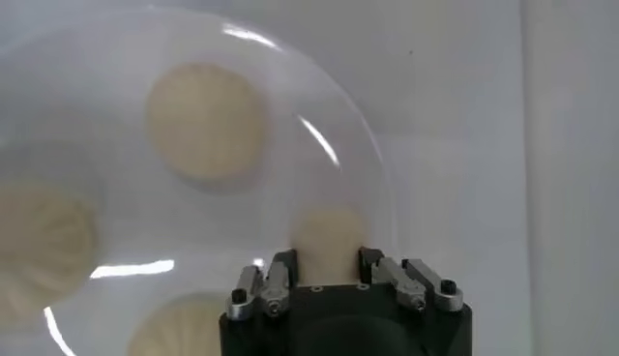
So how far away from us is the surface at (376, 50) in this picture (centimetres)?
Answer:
roughly 29.7 centimetres
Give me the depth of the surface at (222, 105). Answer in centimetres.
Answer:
roughly 23.3 centimetres
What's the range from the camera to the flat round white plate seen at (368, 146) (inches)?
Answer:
roughly 10.9 inches
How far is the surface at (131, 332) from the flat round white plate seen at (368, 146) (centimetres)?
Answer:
roughly 22.5 centimetres
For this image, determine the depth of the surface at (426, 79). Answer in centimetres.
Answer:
roughly 31.1 centimetres
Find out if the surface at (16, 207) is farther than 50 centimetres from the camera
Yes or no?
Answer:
no
